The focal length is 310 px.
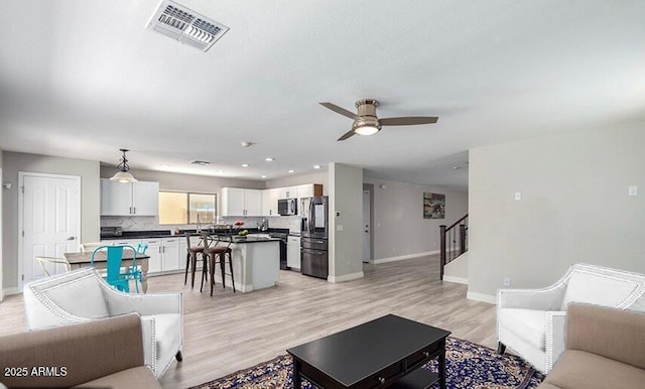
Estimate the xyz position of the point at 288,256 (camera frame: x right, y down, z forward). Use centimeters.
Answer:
(-88, 161, 796)

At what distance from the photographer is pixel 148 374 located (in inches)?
68.4

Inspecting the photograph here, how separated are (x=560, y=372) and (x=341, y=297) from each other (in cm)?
358

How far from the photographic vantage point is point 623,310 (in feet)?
6.67

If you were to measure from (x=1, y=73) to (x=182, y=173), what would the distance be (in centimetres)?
584

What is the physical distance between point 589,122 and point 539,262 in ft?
6.56

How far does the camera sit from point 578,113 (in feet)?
11.0

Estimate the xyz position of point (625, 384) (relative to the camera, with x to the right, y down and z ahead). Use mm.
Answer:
(1618, 1015, 1637)

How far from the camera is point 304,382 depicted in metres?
2.51

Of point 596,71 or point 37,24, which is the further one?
point 596,71

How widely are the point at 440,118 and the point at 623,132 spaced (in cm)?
242

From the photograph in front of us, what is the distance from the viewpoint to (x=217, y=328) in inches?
146

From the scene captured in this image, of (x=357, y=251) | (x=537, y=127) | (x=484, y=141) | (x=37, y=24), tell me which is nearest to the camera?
(x=37, y=24)

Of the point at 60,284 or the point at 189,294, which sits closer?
the point at 60,284

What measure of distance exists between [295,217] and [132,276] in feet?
15.4

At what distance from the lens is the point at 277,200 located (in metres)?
8.61

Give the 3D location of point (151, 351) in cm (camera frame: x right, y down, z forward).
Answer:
(-113, 104, 203)

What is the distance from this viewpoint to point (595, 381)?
1666mm

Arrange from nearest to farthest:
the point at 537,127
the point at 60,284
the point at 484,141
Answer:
the point at 60,284 < the point at 537,127 < the point at 484,141

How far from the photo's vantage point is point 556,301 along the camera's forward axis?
2.89m

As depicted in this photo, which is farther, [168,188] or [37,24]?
[168,188]

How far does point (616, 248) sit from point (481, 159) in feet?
6.67

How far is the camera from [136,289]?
4.63m
